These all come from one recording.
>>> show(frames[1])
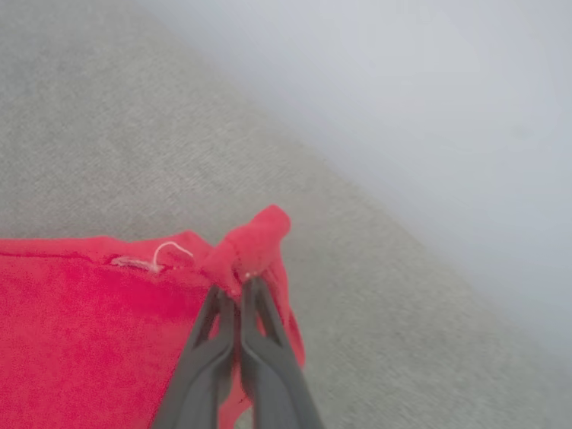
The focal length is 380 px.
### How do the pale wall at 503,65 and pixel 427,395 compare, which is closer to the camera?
Pixel 427,395.

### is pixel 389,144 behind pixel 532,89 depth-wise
Yep.

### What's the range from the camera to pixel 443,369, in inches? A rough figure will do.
9 inches.

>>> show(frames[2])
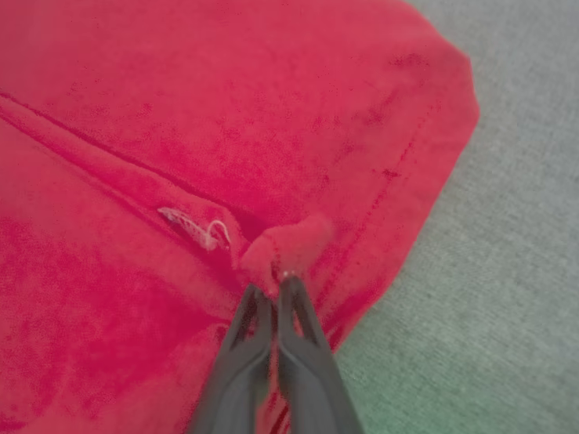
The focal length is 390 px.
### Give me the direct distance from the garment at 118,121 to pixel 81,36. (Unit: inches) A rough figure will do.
2 inches.

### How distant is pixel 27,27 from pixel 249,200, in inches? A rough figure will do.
5 inches.

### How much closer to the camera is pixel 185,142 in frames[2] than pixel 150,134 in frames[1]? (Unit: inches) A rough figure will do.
4 inches.

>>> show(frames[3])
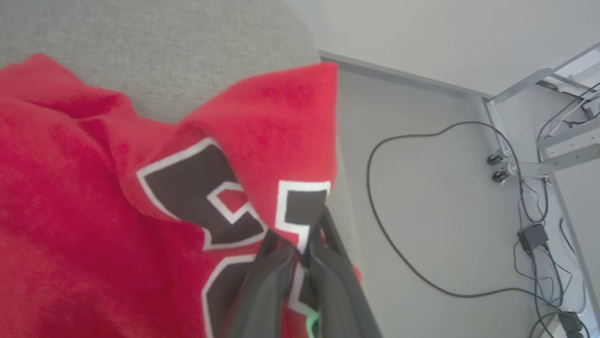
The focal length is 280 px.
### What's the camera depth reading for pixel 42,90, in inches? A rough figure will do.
6 inches.

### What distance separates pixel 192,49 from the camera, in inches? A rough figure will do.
9 inches.

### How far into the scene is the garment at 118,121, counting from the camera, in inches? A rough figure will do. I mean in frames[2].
6 inches.

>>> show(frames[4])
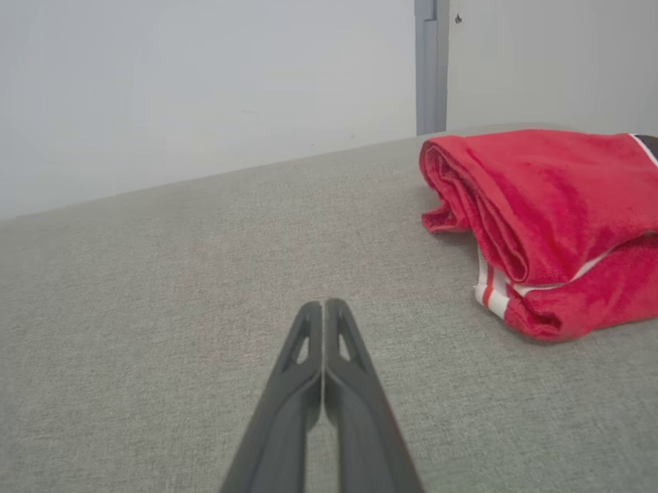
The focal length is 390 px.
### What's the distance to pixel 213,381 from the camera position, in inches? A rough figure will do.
8 inches.

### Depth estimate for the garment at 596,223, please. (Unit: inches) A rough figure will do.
8 inches.

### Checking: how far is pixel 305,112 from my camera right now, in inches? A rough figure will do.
24 inches.

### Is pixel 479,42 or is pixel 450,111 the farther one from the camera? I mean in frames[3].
Pixel 450,111.

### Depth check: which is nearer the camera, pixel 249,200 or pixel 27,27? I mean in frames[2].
Pixel 249,200.

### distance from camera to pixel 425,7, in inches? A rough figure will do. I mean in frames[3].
23 inches.

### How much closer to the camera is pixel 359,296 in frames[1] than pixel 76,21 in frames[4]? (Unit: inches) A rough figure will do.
10 inches.

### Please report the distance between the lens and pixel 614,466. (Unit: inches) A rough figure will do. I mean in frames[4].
6 inches.

